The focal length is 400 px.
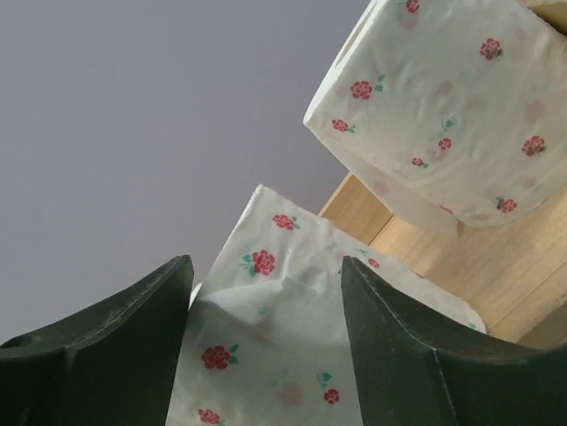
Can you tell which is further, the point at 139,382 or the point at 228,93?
the point at 228,93

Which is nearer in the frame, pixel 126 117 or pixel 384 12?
pixel 384 12

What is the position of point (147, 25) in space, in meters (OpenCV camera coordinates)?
(-0.148, -0.204, 0.437)

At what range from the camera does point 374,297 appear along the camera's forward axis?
0.101 metres

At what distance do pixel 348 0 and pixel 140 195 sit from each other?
0.329 m

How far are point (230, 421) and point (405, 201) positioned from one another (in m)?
0.153

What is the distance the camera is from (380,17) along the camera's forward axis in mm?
165

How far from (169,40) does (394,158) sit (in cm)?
34.1

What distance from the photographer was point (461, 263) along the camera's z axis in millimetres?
222

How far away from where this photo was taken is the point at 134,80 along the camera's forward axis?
457 millimetres

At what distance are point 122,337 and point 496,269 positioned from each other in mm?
177

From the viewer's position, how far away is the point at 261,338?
0.139m

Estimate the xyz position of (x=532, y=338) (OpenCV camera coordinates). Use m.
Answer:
(0.100, 0.051, 0.161)

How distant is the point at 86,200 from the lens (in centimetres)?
50.1

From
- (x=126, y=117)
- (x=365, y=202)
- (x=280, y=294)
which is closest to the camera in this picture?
(x=280, y=294)

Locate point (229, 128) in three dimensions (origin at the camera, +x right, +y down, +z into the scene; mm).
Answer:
(-63, -99, 473)

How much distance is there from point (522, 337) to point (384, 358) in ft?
0.350

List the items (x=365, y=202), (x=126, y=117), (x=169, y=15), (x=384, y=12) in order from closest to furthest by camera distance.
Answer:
(x=384, y=12)
(x=365, y=202)
(x=169, y=15)
(x=126, y=117)

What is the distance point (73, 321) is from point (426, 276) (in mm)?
209

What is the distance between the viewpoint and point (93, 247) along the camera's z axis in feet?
1.703

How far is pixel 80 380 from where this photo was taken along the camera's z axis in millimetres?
66

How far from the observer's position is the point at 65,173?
1.608 ft

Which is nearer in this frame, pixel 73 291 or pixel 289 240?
pixel 289 240
